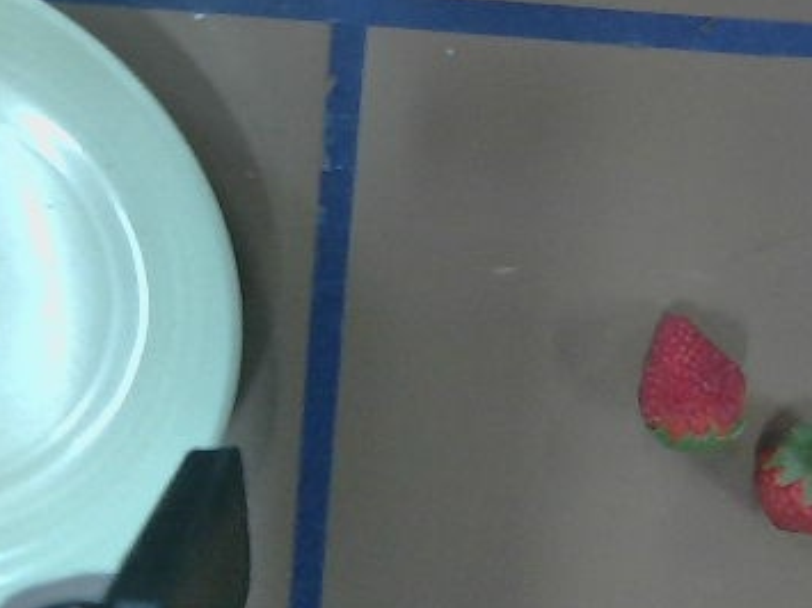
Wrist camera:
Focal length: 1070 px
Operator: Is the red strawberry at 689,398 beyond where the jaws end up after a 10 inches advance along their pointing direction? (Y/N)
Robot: N
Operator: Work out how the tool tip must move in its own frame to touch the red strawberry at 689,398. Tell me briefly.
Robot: Shift 1.7 inches right, 1.7 inches down and 5.4 inches forward.
